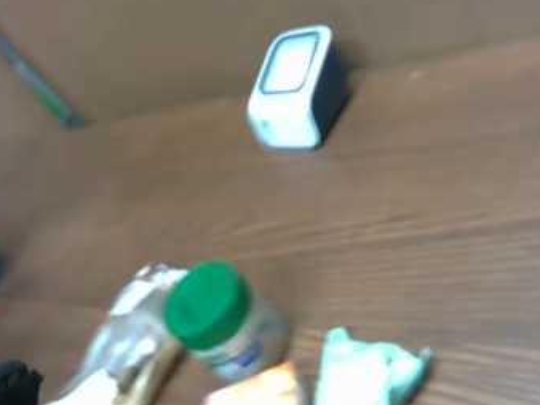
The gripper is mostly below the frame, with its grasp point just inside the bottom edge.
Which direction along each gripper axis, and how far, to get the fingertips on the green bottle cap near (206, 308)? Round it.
The gripper should go 8 centimeters left, 15 centimeters down and 23 centimeters forward.
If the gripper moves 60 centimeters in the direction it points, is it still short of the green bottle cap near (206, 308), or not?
no
